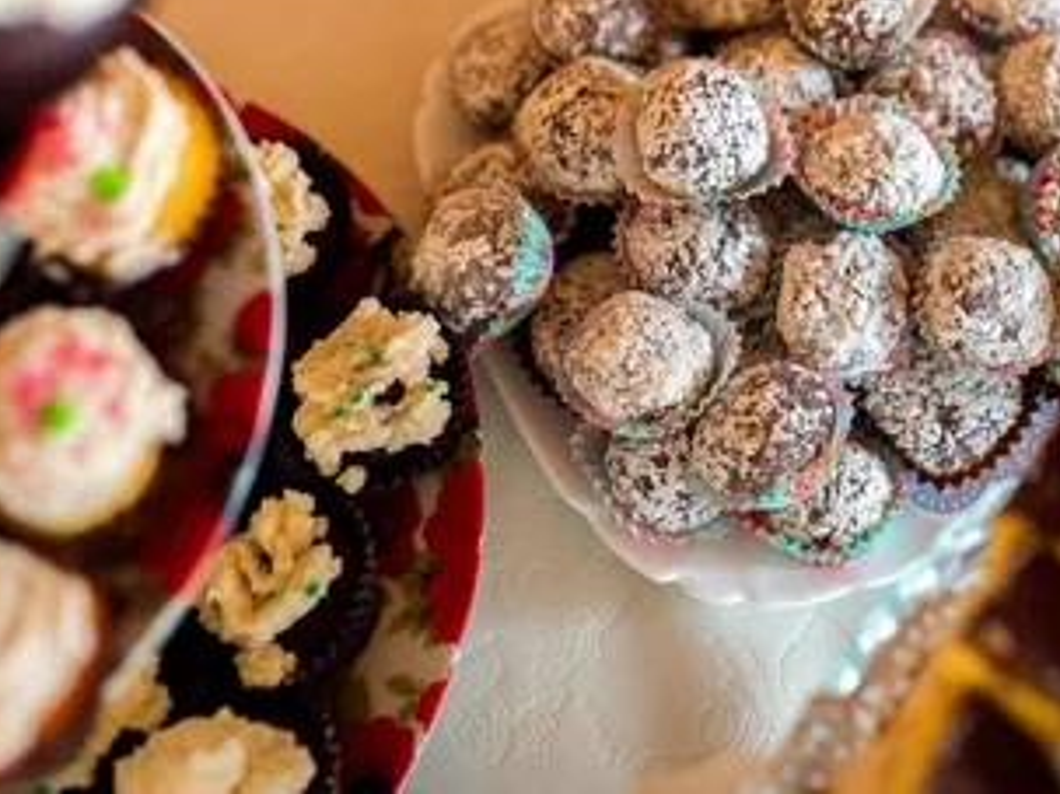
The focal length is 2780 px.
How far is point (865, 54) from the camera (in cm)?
65.7
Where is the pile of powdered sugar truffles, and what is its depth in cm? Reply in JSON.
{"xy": [841, 194], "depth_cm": 63.1}
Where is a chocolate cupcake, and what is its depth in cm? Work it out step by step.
Position in the image: (292, 589)
Endpoints: (239, 683), (341, 494)
Apparent size = √((341 - 239)² + (683 - 494)²) = 215 px
Physical size ≈ 4.6 cm
Depth = focal length · physical size / apparent size = 2780 · 4.6 / 215 = 59.5 cm
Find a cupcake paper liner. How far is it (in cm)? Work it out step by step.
Position in the image: (680, 414)
Endpoints: (596, 428), (736, 344)
Apparent size = √((736 - 596)² + (428 - 344)²) = 163 px
Physical size ≈ 3.7 cm
Depth = focal length · physical size / apparent size = 2780 · 3.7 / 163 = 63.1 cm
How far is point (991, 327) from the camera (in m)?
0.622
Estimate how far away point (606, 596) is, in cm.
65.9
